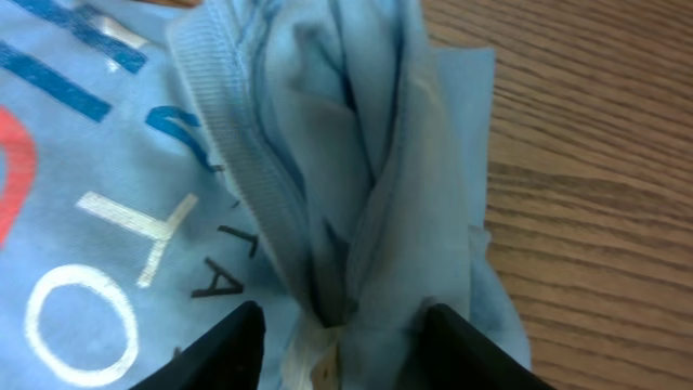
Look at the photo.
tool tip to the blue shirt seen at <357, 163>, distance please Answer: Roughly 4.4 cm.
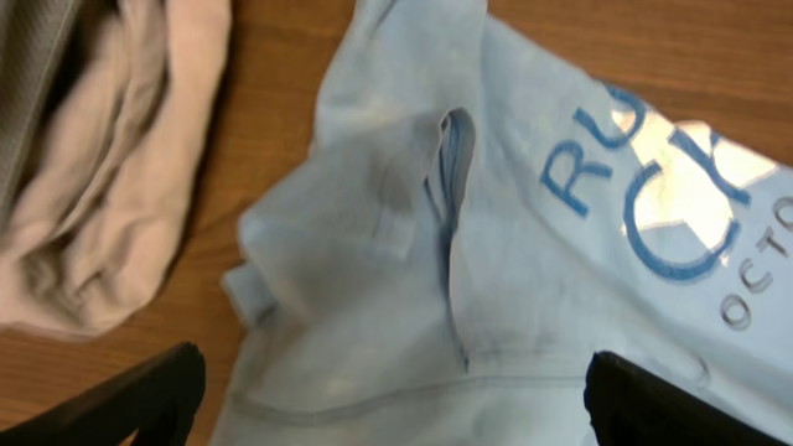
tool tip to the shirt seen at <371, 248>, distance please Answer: Roughly 9.6 cm.
